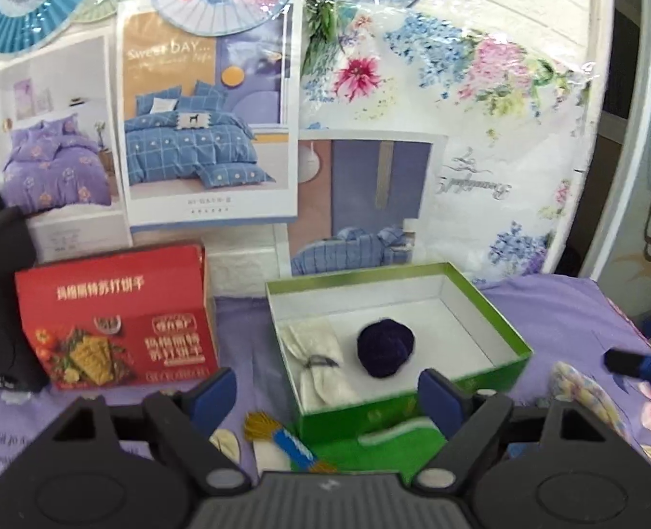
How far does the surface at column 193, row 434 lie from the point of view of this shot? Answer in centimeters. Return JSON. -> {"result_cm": 7.2}
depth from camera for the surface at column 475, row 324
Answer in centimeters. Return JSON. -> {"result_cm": 46.8}
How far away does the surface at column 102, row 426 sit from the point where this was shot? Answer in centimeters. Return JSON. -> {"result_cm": 7.0}
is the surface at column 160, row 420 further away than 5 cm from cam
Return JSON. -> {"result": true}
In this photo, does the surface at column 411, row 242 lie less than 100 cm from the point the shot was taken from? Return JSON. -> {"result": true}
